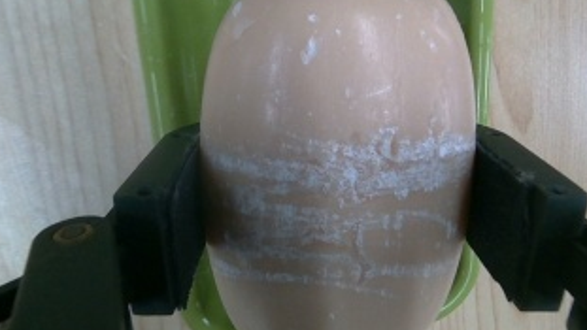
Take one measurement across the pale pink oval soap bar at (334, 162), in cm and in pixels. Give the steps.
Physical size ≈ 4.8 cm
Edge pixels: (202, 162), (470, 162)
Size in pixels = 470 - 202 = 268 px
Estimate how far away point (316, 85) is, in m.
0.063
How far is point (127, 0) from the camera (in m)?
0.128
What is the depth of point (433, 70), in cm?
6.6
